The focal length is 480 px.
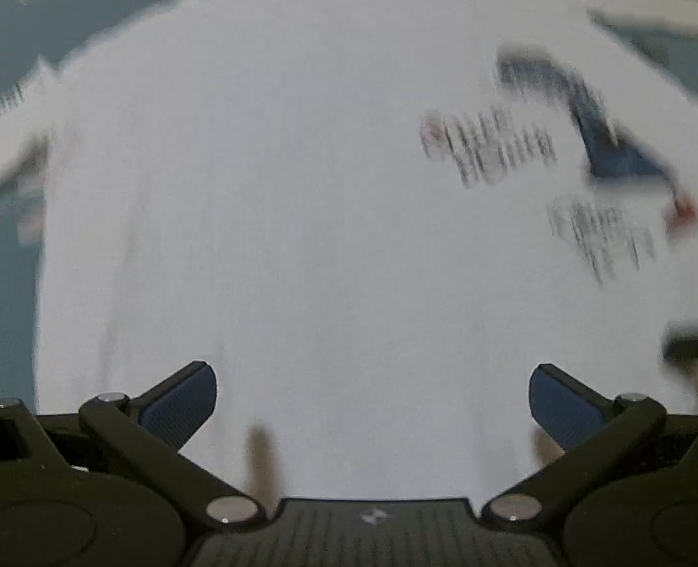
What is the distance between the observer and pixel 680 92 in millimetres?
296

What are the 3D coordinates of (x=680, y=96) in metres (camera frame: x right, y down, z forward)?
(0.260, -0.143, 0.293)

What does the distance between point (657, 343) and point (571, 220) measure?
7.9 cm

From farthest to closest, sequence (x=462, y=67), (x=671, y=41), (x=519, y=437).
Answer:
(x=671, y=41), (x=462, y=67), (x=519, y=437)

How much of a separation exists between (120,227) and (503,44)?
304 mm

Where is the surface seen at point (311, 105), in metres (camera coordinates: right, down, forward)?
(-0.025, -0.112, 0.290)

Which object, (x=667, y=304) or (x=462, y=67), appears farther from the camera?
(x=462, y=67)

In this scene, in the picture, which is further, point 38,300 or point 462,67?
point 462,67

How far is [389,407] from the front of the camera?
0.601 feet

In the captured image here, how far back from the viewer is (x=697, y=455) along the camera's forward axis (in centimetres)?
6.1

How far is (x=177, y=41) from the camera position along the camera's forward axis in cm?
36.2

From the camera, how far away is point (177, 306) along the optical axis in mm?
211

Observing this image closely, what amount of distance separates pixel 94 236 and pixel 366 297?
0.151 meters

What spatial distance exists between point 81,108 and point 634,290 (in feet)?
1.267

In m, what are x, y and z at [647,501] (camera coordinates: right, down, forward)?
(0.041, 0.032, 0.054)

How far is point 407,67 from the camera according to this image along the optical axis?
0.312 metres

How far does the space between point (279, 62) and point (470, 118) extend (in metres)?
0.147

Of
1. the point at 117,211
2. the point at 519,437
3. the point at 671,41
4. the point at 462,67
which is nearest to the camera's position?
the point at 519,437

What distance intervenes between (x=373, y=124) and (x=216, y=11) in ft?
0.788

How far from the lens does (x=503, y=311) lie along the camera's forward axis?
0.670 feet

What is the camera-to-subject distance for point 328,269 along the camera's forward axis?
220 mm

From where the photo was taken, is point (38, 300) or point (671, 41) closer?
point (38, 300)

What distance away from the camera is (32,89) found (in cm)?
34.4
